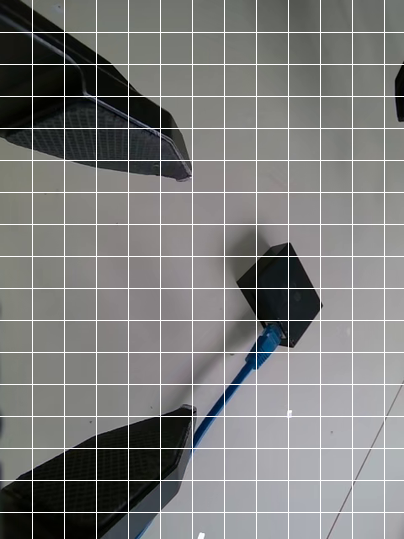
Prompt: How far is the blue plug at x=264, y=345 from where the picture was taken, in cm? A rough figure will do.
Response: 21

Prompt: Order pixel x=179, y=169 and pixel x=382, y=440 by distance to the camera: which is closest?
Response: pixel x=179, y=169

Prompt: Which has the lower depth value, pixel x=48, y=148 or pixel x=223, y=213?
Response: pixel x=48, y=148

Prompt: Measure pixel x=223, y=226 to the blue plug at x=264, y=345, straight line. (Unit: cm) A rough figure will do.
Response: 8

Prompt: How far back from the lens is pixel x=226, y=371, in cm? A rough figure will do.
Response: 20

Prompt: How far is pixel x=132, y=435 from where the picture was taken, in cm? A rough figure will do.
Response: 9

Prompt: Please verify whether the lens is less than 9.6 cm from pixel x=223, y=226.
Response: no

